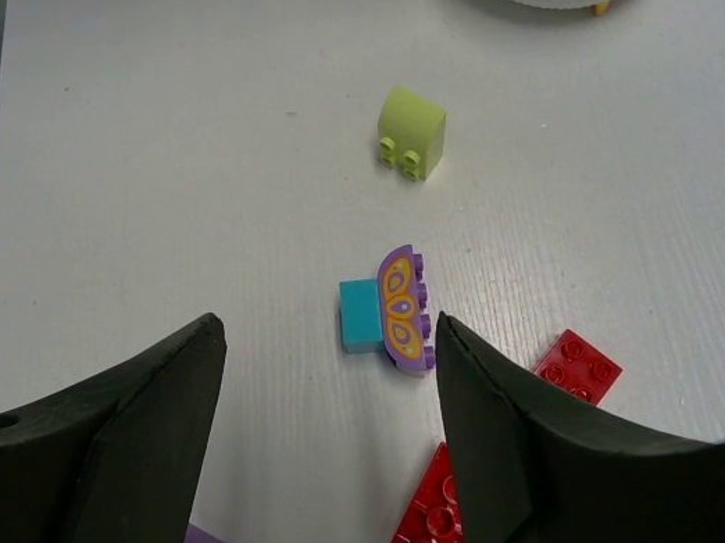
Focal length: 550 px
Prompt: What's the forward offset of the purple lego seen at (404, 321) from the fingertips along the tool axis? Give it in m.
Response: I'd say 0.065 meters.

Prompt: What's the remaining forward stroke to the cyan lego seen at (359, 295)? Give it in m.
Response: Around 0.078 meters to go.

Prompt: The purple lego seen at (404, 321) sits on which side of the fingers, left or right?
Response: I'd say right.

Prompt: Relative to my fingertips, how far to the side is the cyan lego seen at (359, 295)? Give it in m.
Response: Just about 0.009 meters to the right.

